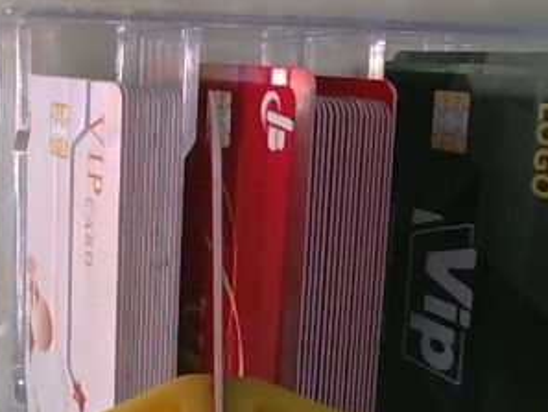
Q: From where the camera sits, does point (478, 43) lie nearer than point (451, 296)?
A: no
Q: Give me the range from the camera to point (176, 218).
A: 0.135 m
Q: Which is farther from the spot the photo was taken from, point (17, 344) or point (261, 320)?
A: point (17, 344)
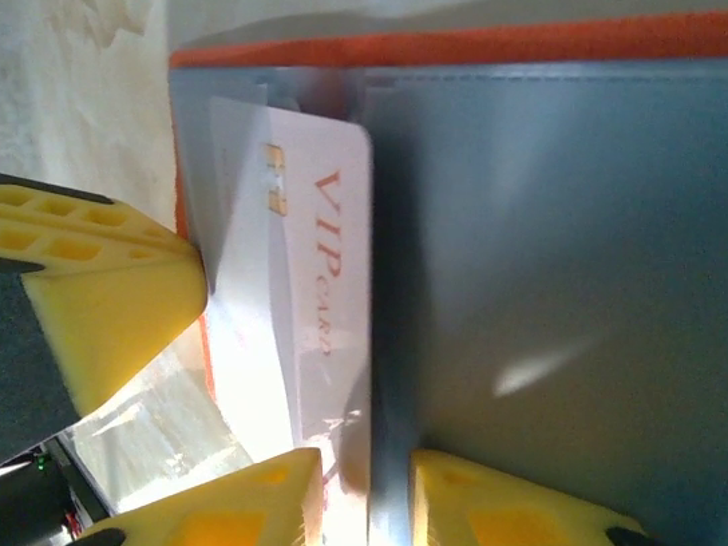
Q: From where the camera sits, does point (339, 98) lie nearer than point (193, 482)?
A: yes
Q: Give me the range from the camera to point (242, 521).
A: 0.070 m
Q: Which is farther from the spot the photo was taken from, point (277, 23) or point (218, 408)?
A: point (218, 408)
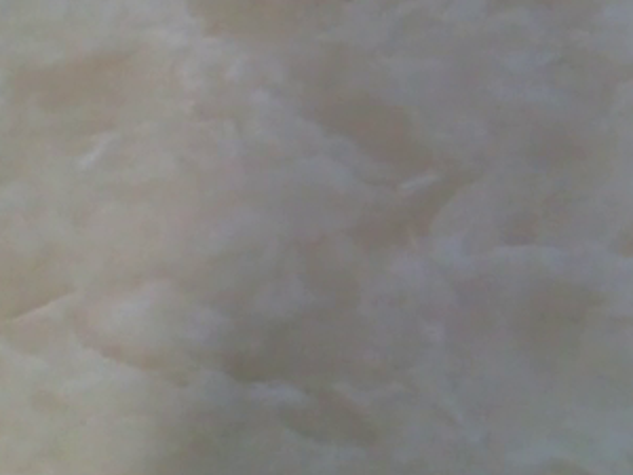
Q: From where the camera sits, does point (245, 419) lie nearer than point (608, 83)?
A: yes
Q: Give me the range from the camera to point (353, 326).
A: 0.259 m
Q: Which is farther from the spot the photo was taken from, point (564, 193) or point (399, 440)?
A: point (564, 193)
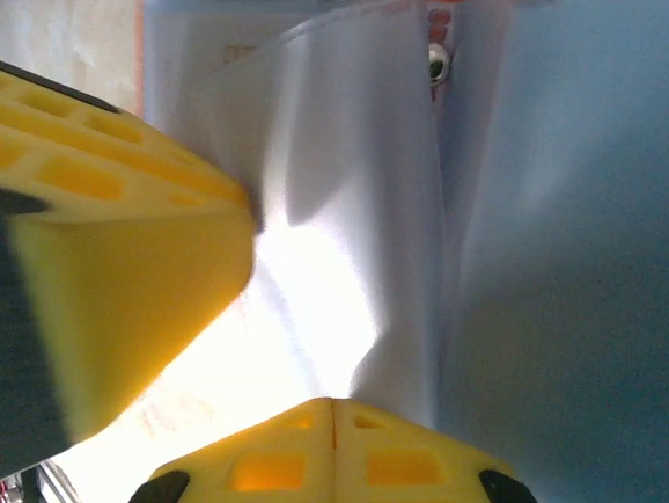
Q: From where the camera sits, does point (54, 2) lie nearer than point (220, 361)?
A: no
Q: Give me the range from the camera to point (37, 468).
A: 0.319 m
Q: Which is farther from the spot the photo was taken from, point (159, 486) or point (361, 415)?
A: point (361, 415)
